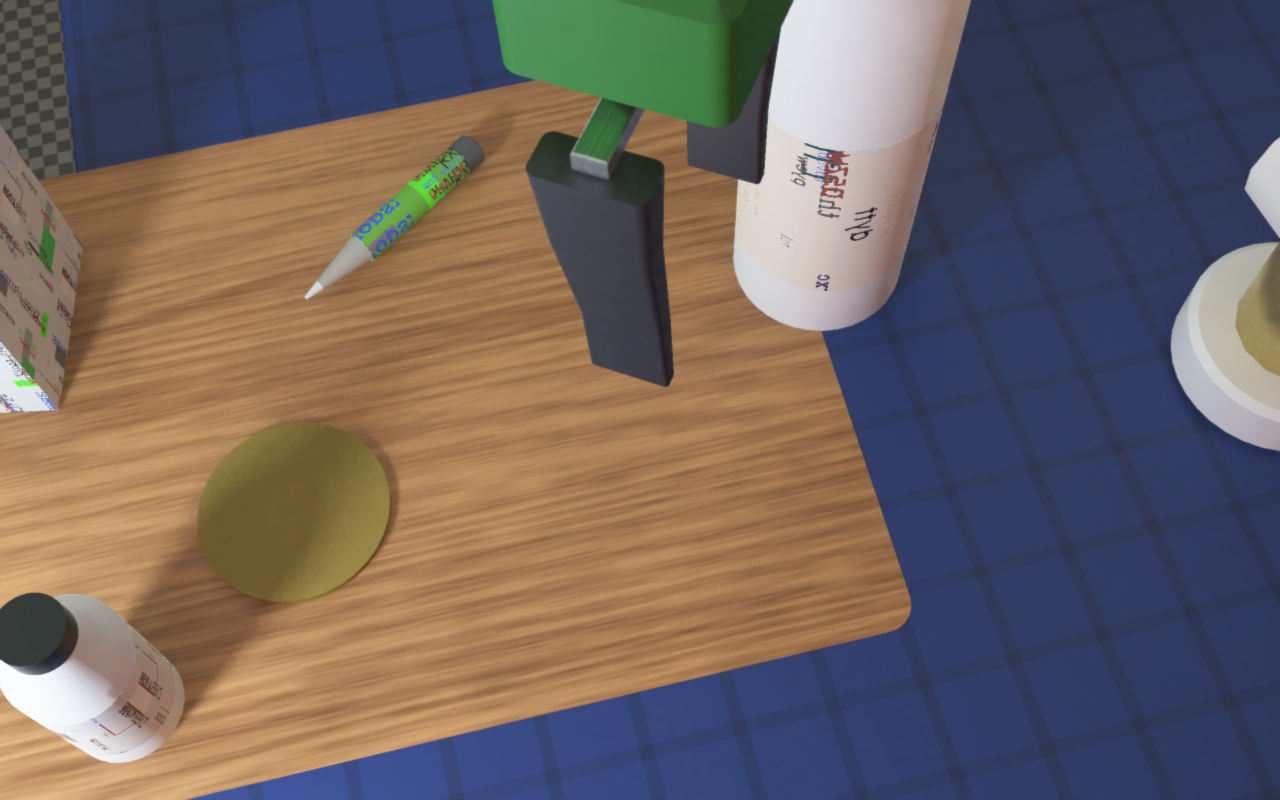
Input: Which is farther away in this picture, the coaster at x=294, y=513 or the bottle at x=87, y=675?
Output: The coaster, by depth.
Input: How far does the camera sit from the marker at x=403, y=210?
Output: Close to 30 in.
Input: Going by depth from the camera, is the spot at pixel x=776, y=165 the nearer one relative to the spot at pixel x=1229, y=249? Return a boolean.
Output: true
Input: depth of the spot at pixel x=431, y=422
Output: Roughly 29 in.
Input: I want to know how far the spot at pixel x=1066, y=537 is from the camera.
Output: Somewhere near 28 in.
Input: The coaster at x=294, y=513 to the bottle at x=87, y=675, how far?
Output: Looks like 6 in.
Input: Estimate the camera's range to the spot at pixel x=78, y=681.
Output: It's roughly 23 in from the lens.
Input: What is the depth value of the spot at pixel x=530, y=179?
Output: Maybe 13 in.
